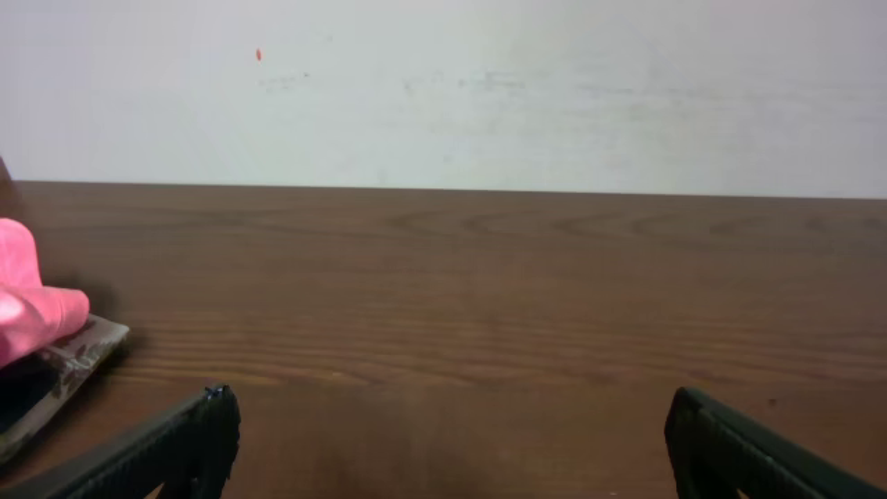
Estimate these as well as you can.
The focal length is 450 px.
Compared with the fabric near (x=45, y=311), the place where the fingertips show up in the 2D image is lower.
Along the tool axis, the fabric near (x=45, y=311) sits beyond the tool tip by 12 cm.
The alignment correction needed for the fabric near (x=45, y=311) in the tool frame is 21 cm to the left and 6 cm down.
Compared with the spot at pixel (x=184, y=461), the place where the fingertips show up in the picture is higher.
